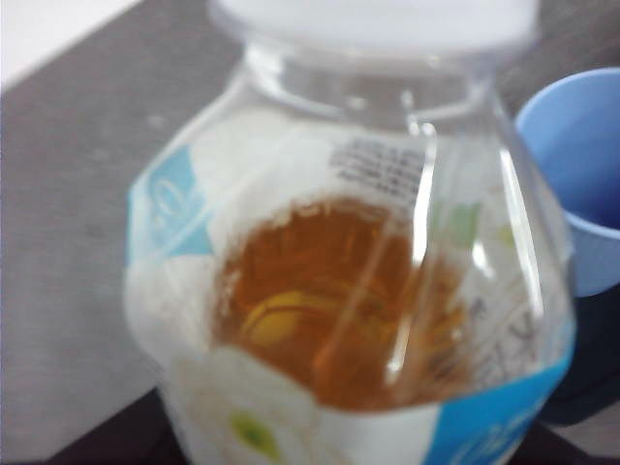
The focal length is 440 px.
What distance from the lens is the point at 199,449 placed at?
0.09 metres

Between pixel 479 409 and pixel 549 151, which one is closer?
pixel 479 409

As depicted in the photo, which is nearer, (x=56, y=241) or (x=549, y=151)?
(x=549, y=151)

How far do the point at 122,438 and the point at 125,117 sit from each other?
17.63 inches

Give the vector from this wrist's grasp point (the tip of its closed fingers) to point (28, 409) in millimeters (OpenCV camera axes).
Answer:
(-225, 107, 218)

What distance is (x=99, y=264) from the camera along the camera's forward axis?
1.252ft

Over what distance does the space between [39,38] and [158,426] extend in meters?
0.59

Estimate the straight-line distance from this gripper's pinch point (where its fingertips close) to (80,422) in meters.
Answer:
0.29

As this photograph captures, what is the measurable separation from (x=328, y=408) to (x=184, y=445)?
0.356 feet

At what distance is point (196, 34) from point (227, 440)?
0.49 m

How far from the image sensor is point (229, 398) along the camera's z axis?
0.296 feet

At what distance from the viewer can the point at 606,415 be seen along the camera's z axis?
0.23 meters

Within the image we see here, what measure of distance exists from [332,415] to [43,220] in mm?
417

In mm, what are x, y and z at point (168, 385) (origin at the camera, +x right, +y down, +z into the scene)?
(-30, 31, 89)

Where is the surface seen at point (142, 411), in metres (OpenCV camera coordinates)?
(-0.032, 0.033, 0.081)

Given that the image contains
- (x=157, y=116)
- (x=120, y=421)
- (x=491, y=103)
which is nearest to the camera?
(x=120, y=421)

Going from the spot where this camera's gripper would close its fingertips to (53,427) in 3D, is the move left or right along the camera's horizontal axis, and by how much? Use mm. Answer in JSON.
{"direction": "left", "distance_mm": 197}

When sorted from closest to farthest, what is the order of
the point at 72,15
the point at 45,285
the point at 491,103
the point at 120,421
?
the point at 120,421
the point at 491,103
the point at 45,285
the point at 72,15

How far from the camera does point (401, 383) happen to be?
0.342ft

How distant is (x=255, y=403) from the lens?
3.73 inches

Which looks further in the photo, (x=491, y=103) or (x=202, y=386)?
(x=491, y=103)

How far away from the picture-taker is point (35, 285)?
39.4cm

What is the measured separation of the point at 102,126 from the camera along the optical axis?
1.521ft

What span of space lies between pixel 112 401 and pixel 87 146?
0.27 meters

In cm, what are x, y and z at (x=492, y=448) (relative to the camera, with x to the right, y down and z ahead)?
(2.7, 3.3, 6.8)

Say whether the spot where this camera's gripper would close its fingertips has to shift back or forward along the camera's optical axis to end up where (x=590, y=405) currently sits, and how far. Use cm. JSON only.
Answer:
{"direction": "forward", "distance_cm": 11.0}

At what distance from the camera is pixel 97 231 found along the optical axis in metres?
0.40
